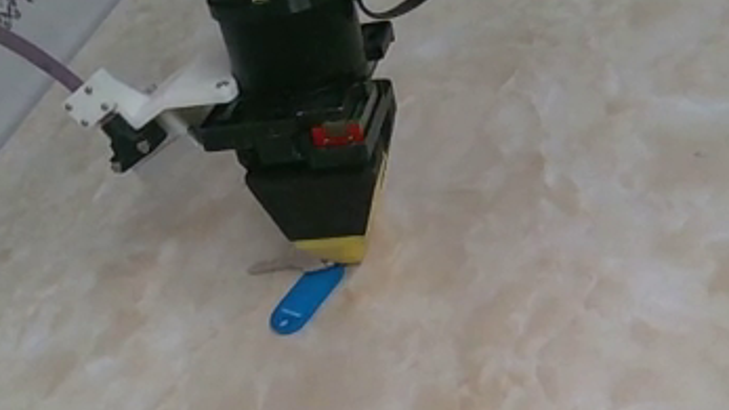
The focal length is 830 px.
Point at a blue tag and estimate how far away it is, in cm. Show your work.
Pixel: (316, 284)
Edges: (277, 333), (331, 267)
Size in the image = √((331 − 277)² + (333 − 267)²) = 85 px
Physical size ≈ 4.4 cm
Depth = focal length × physical size / size in the image = 830 × 4.4 / 85 = 43.0 cm
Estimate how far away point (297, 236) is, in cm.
37.9
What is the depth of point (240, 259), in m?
0.45
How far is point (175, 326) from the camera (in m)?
0.43
